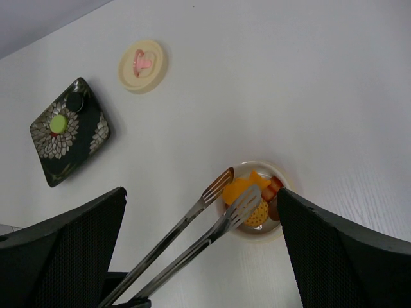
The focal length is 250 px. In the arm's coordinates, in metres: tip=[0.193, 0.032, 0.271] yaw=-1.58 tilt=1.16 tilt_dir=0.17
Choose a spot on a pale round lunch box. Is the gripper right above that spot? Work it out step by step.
Pale round lunch box: at (260, 234)
Spot straight below the gripper: (248, 204)
Offset right in the image ≈ -0.005 m, ignoring height (the point only appears right of the landing spot because of the viewpoint)
Offset up in the image ≈ -0.036 m
Image right, in the arm's axes = (cos(yaw), sin(yaw)) = (cos(-1.58), sin(-1.58)) = (-0.009, -1.000)
Image up, in the arm's axes = (-sin(yaw), cos(yaw)) = (1.000, -0.009)
Move = offset right × image right + offset up × image up = -0.005 × (-0.009, -1.000) + (-0.036) × (1.000, -0.009) = (-0.036, 0.005) m
Target = tip + move = (0.193, 0.032) + (-0.036, 0.005) = (0.157, 0.037) m
Distance to move = √((-0.036)² + 0.005²) = 0.036 m
Lined up (within 0.02 m)? 0.036 ≥ 0.02, so no
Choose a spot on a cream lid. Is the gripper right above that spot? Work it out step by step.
Cream lid: at (142, 64)
Spot straight below the gripper: (248, 204)
Offset right in the image ≈ -0.229 m
Offset up in the image ≈ 0.292 m
Image right, in the arm's axes = (cos(yaw), sin(yaw)) = (cos(-1.58), sin(-1.58)) = (-0.009, -1.000)
Image up, in the arm's axes = (-sin(yaw), cos(yaw)) = (1.000, -0.009)
Move = offset right × image right + offset up × image up = -0.229 × (-0.009, -1.000) + 0.292 × (1.000, -0.009) = (0.294, 0.226) m
Target = tip + move = (0.193, 0.032) + (0.294, 0.226) = (0.487, 0.258) m
Distance to move = √(0.294² + 0.226²) = 0.371 m
Lined up (within 0.02 m)? 0.371 ≥ 0.02, so no
